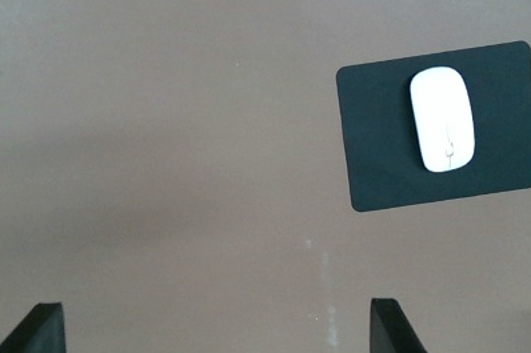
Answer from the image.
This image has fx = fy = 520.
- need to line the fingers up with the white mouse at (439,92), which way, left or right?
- Right for the white mouse at (439,92).
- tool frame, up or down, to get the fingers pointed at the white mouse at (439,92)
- It's up.
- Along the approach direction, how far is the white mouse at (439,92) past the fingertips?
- Approximately 14.7 in.
